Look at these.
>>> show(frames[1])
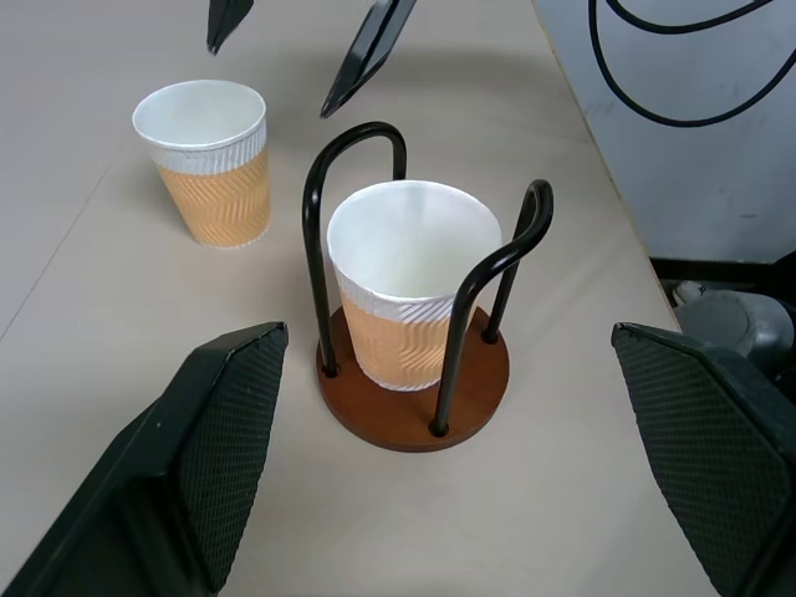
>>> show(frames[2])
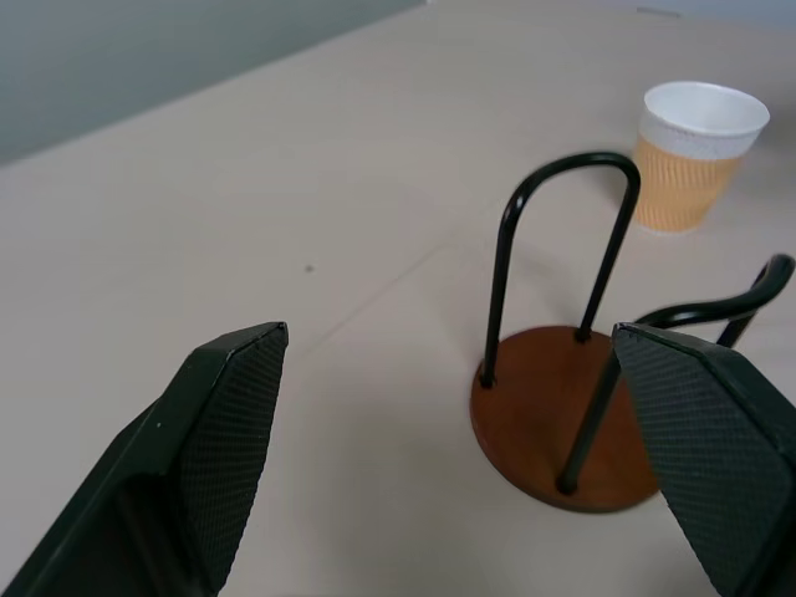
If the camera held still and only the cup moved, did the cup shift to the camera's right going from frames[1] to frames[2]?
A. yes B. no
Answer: A. yes
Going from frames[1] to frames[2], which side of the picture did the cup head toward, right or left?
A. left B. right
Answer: B. right
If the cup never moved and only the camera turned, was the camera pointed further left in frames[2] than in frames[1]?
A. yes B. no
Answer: A. yes
